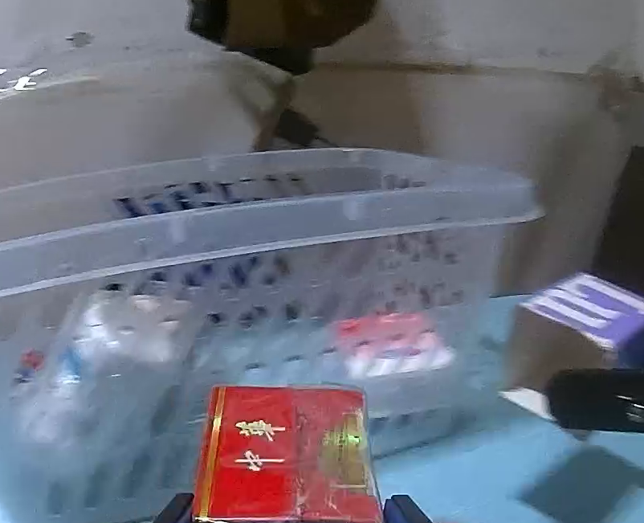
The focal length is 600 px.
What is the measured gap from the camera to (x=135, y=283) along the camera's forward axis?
191 millimetres

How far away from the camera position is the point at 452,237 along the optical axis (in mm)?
248

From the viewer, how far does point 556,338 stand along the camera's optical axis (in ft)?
0.580

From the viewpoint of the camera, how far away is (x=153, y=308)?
0.198 metres

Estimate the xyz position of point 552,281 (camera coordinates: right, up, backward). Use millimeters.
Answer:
(535, -32, -1322)

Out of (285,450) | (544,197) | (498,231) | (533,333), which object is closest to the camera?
(285,450)

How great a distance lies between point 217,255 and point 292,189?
0.210m

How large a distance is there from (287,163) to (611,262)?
1.088 meters

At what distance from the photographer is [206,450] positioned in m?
0.152

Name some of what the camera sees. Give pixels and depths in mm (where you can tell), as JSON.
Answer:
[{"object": "cigarette pack", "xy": [288, 473], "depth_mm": 146}, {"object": "purple box", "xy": [593, 312], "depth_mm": 179}, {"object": "clear slotted plastic basket", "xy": [204, 240]}]

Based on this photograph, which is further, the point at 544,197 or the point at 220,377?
the point at 544,197

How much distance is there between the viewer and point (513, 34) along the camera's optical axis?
1.149 m

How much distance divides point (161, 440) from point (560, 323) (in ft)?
0.503

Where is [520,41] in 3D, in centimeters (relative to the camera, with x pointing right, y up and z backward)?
(41.4, 47.6, -115.6)

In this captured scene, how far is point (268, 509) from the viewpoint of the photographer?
134 mm

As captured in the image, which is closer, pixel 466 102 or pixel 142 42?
pixel 142 42

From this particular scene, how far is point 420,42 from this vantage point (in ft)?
3.583
